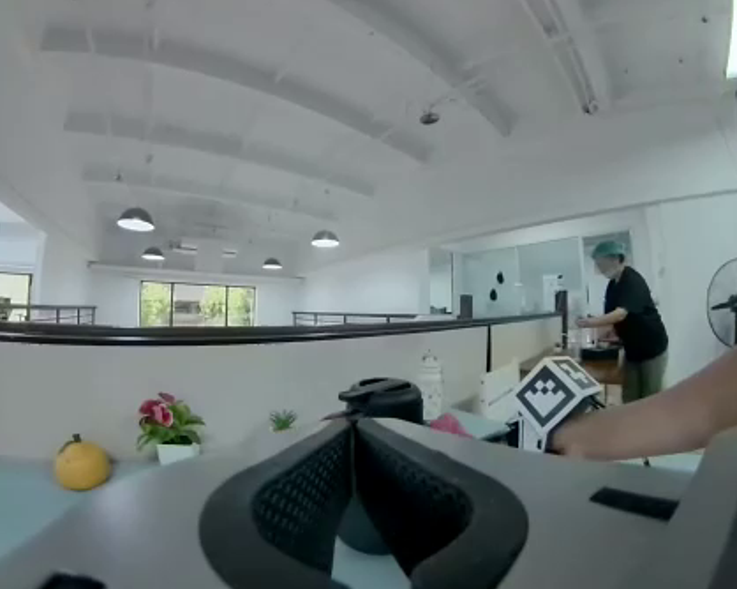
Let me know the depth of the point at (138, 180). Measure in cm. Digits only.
341.8
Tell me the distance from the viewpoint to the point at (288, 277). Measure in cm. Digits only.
620.4
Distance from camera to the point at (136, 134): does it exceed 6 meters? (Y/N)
N
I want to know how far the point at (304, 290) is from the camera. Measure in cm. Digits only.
683.2
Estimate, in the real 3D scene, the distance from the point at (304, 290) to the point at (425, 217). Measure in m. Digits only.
3.791
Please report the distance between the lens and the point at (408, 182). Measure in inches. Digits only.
185.4
